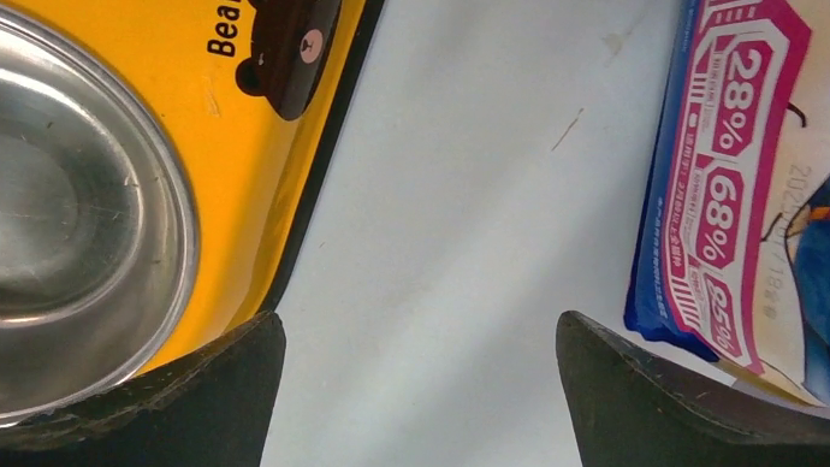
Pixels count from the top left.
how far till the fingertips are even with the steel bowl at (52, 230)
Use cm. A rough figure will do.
5 centimetres

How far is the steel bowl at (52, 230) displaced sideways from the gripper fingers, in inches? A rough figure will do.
6 inches to the left

